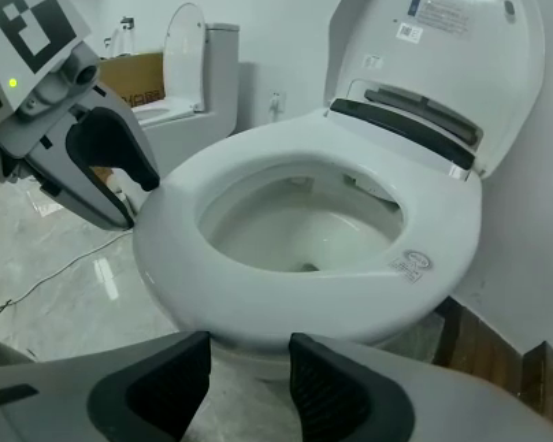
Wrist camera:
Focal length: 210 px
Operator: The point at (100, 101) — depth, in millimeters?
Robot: about 125 millimeters
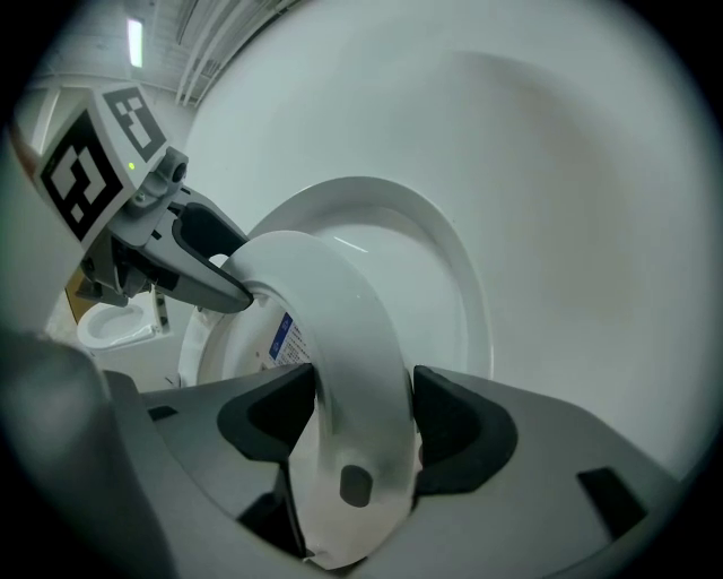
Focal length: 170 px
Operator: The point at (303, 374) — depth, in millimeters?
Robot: about 76 millimeters
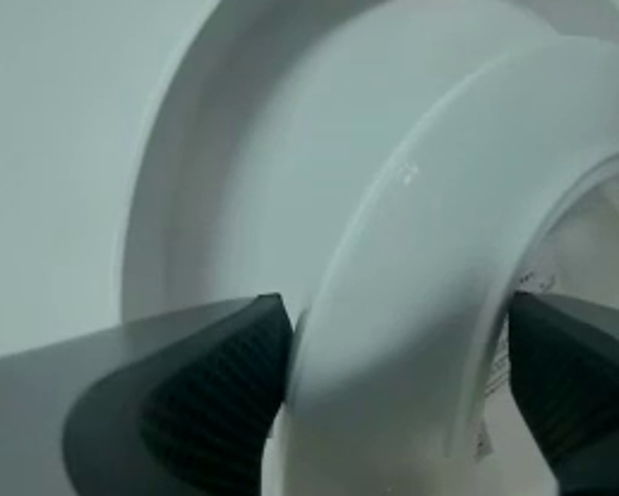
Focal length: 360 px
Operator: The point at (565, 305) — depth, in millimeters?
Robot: about 75 millimeters
